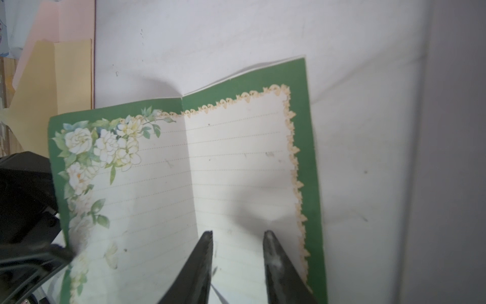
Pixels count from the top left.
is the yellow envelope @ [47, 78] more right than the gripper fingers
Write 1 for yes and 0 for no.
0

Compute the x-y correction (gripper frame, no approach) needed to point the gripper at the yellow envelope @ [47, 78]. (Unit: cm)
left by 26.2 centimetres, up by 6.1 centimetres

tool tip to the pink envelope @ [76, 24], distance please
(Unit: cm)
28.6 centimetres

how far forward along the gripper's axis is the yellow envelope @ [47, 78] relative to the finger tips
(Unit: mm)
180 millimetres

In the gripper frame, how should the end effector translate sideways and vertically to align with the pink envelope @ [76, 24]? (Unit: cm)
left by 19.3 centimetres, up by 11.8 centimetres

